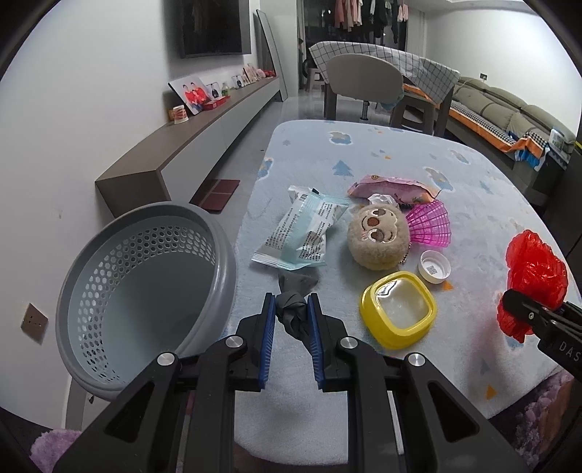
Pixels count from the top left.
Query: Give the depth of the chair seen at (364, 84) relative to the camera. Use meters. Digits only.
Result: 0.780
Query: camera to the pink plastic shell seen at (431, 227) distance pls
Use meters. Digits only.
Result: 0.222
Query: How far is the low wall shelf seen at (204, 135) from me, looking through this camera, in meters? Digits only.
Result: 0.765
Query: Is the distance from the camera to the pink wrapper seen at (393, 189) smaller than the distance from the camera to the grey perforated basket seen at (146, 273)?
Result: yes
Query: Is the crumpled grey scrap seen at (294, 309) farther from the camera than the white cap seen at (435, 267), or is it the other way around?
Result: white cap
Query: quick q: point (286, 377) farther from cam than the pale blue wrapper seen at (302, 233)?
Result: no
